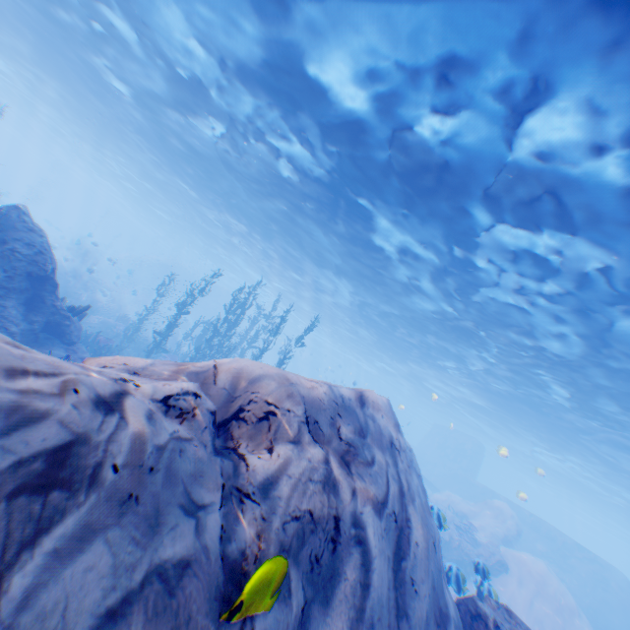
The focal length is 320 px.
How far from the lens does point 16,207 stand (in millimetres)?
8328

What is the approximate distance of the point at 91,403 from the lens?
6.24ft

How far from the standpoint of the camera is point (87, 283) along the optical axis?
26000 millimetres

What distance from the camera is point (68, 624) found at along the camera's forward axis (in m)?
1.36

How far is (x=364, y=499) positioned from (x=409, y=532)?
1189 mm

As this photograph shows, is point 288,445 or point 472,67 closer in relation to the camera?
point 288,445

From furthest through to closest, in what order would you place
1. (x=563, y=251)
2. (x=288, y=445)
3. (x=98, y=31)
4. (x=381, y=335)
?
1. (x=381, y=335)
2. (x=98, y=31)
3. (x=563, y=251)
4. (x=288, y=445)

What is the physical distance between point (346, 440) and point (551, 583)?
22640 millimetres

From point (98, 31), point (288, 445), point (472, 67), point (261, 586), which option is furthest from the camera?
point (98, 31)

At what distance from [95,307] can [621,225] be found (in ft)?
103

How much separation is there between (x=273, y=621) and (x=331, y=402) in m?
2.51

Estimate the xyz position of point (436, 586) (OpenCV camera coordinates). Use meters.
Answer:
(1.66, 3.70, 4.29)

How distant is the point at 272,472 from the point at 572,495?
6148 centimetres

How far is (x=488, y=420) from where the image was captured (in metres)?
35.4

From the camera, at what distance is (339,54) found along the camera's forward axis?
8414 mm

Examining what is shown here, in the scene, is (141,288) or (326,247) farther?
(141,288)

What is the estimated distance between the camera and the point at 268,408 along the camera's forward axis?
3859mm

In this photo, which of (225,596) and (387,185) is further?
(387,185)

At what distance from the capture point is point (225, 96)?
42.0ft

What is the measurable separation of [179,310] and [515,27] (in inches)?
612

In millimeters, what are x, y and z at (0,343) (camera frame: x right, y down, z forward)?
(-1784, 159, 1787)

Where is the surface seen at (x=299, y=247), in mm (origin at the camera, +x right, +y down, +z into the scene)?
(-1106, -4887, 22828)

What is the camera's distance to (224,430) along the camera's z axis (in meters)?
3.74
